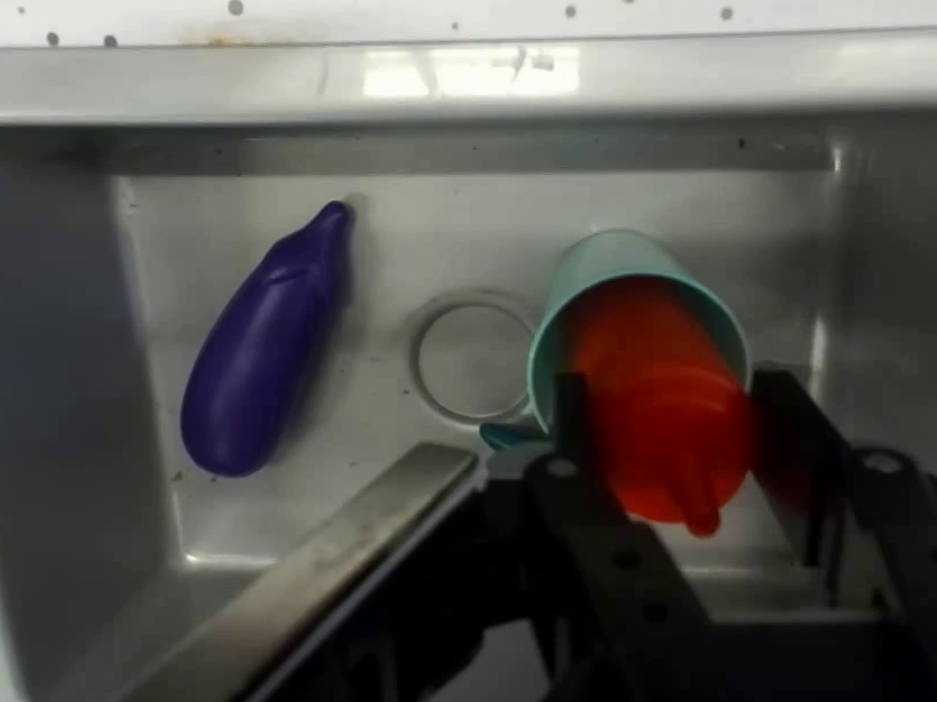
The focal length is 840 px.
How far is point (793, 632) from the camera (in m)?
0.095
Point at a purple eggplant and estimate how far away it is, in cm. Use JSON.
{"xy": [263, 350], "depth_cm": 24.3}
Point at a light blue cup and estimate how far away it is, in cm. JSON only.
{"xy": [609, 256], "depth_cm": 21.2}
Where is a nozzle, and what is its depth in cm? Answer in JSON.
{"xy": [693, 497], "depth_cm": 15.4}
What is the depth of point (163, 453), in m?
0.279
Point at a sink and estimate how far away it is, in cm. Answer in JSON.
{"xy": [269, 81], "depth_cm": 16.8}
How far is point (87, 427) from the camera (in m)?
0.245
